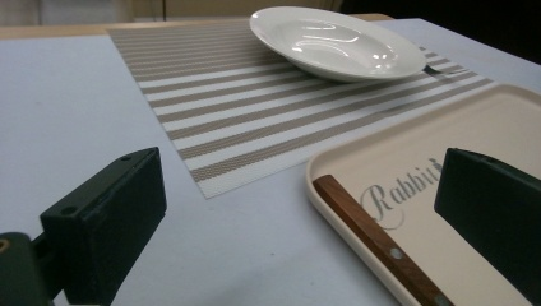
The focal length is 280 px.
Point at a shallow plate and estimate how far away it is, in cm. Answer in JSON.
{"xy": [346, 50], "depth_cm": 38.5}
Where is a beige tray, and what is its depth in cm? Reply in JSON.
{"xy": [384, 166], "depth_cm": 21.5}
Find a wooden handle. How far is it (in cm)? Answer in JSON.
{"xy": [378, 241], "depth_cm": 14.9}
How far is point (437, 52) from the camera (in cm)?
46.9
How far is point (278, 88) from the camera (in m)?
0.288
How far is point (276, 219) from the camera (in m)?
0.168
